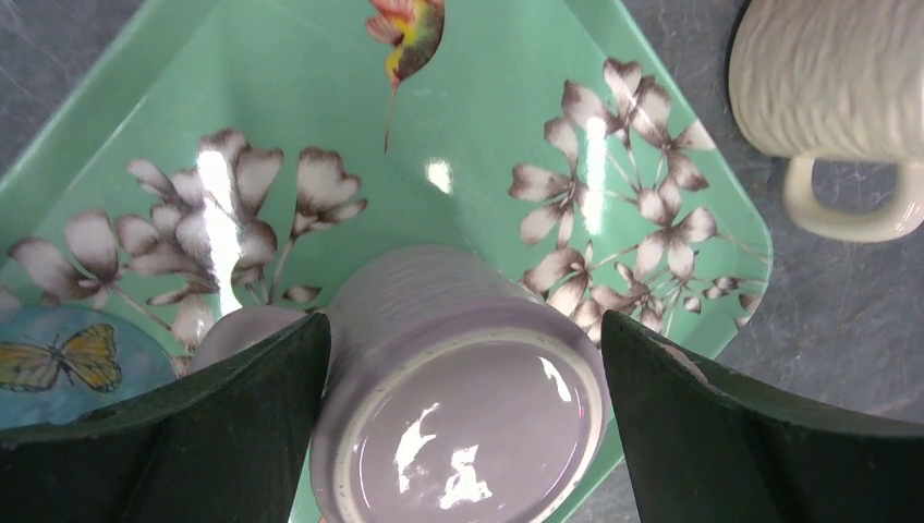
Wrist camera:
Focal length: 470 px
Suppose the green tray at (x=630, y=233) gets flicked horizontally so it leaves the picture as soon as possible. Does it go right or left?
Right.

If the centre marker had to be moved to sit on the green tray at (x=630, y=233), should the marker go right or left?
Right.

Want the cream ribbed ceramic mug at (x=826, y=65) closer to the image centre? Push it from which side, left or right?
Right.

